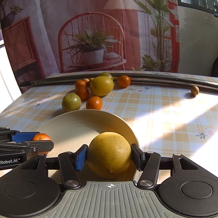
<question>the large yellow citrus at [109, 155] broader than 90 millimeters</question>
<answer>no</answer>
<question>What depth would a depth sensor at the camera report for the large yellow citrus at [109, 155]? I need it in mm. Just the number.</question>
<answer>108</answer>
